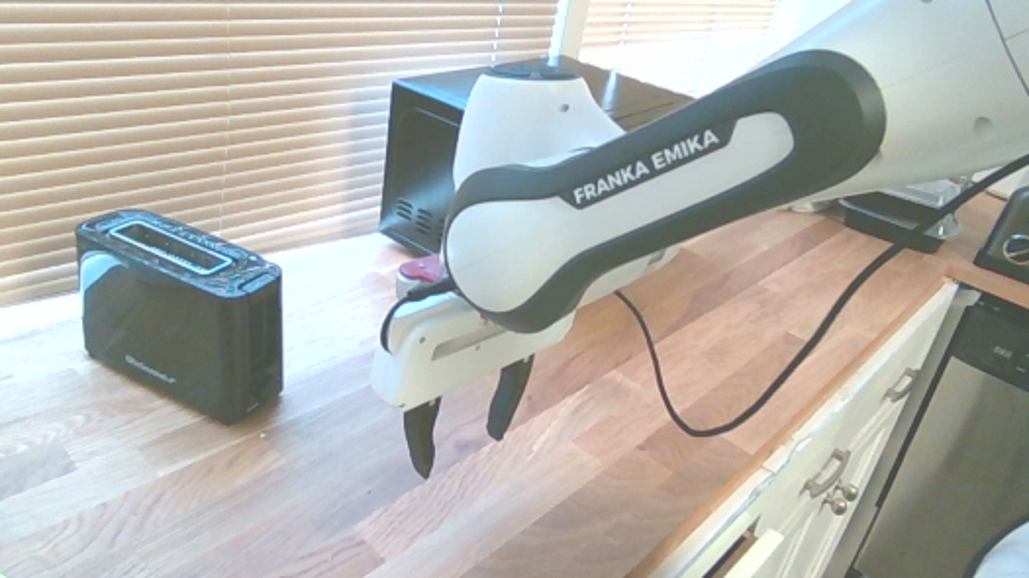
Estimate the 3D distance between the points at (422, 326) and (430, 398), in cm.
8.2
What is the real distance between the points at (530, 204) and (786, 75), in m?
0.146
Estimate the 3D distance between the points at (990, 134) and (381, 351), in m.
0.407
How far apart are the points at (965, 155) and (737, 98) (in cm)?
10.3
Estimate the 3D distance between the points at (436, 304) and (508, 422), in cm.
18.5
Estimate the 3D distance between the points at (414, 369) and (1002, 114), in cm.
39.8
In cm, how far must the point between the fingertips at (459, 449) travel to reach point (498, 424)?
4.3
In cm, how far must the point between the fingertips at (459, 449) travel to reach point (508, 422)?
5.1
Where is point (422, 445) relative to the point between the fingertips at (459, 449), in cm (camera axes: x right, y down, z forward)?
-2.7, -1.8, -5.5
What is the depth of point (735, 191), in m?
0.366
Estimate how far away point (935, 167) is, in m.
0.357
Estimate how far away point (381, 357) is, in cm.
57.6
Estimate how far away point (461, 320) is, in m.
0.587
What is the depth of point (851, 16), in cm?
35.9
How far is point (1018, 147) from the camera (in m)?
0.347
